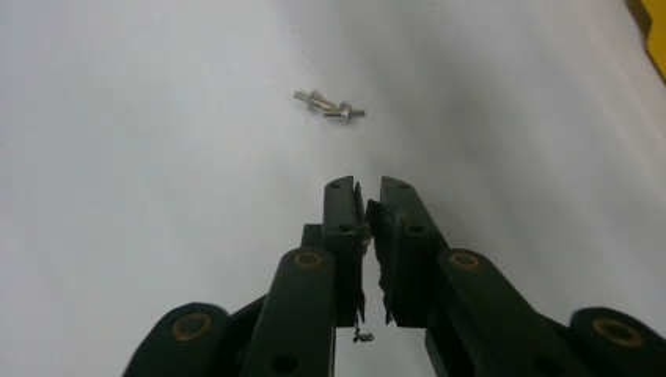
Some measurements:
distance camera the white table at (142, 157)
[centimeters] Roughly is fine. Answer in JSON.
Answer:
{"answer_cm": 15}
How far does the camera sit from the spot at (366, 286)? [centimeters] Roughly is fine. Answer in JSON.
Answer:
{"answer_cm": 15}
How far does the camera sit from the spot at (541, 308)? [centimeters] Roughly is fine. Answer in JSON.
Answer:
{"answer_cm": 15}
distance camera the spot at (170, 283)
[centimeters] Roughly is fine. Answer in JSON.
Answer:
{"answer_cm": 15}
Give the depth of the spot at (512, 208) relative to the camera. [centimeters] Roughly is fine. Answer in JSON.
Answer:
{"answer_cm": 15}
